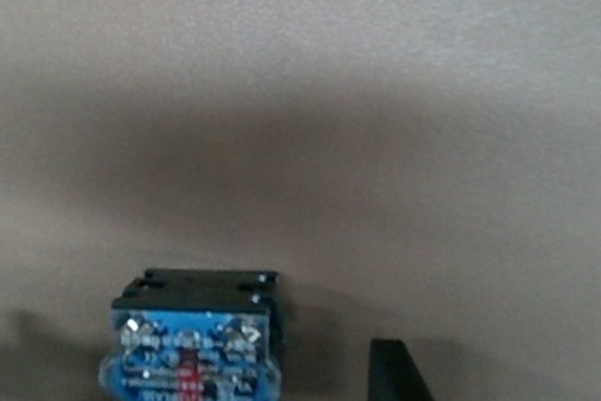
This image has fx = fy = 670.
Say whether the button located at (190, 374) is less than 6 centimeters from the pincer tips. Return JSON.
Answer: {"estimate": true}
